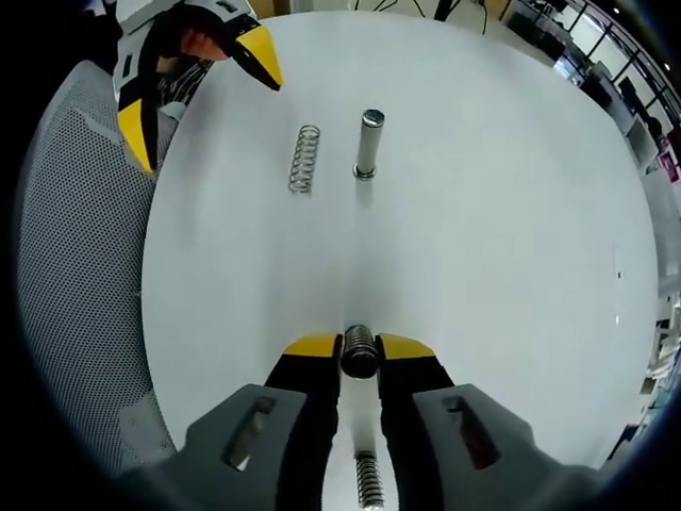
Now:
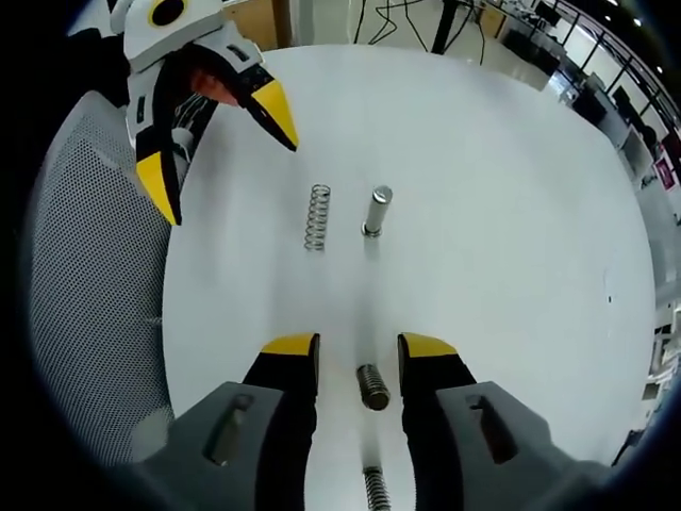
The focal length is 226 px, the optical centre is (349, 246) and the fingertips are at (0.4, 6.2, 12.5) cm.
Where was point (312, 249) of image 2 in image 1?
[298, 191]
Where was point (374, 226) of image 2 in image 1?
[366, 165]
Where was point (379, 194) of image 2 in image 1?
[369, 117]
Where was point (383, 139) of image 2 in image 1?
[379, 88]
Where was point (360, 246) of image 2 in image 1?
[351, 189]
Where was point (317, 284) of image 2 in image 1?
[302, 230]
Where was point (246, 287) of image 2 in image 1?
[225, 238]
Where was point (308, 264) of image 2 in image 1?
[293, 207]
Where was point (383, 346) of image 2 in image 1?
[378, 308]
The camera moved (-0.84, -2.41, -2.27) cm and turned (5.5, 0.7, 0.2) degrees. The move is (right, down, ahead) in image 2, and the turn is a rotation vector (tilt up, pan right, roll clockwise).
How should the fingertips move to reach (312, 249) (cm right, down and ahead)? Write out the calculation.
Same point in image 1: (298, 191)
Lens distortion: small
Without the rotation = (298, 191) rotated by (-5.5, -0.7, -0.2) degrees = (296, 214)
Parallax in y = 214 - 249 = -35 px
Pixels from centre = 214 - 246 = -32 px
Depth = (focal length * move down - pixels from centre * move ahead) / parallax = (226 * (-2.41) - (-32) * (-2.27)) / (-35) = (-544.66 - 72.64) / (-35) = -617.3 / (-35) = 17.6 cm
Right of the camera = (x - centre x) * depth / focal length = (312 - 349) * 17.6 / 226 = -2.9 cm
Down from the camera = (y - centre y) * depth / focal length = (249 - 246) * 17.6 / 226 = 0.2 cm
Offset = (right, down, depth) - fingertips = (-2.9, 0.2, 17.6) - (0.4, 6.2, 12.5) = (-3.3, -6.0, 5.1) cm
Between the fingers? no
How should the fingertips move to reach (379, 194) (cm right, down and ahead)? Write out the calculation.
Same point in image 1: (369, 117)
Lens distortion: too large to triangulate
Estimated depth ≈ 13.4 cm
Right of the camera = (x - centre x) * depth / focal length = (379 - 349) * 13.4 / 226 = 1.8 cm
Down from the camera = (y - centre y) * depth / focal length = (194 - 246) * 13.4 / 226 = -3.1 cm
Offset = (right, down, depth) - fingertips = (1.8, -3.1, 13.4) - (0.4, 6.2, 12.5) = (1.4, -9.3, 0.9) cm
Between the fingers? no
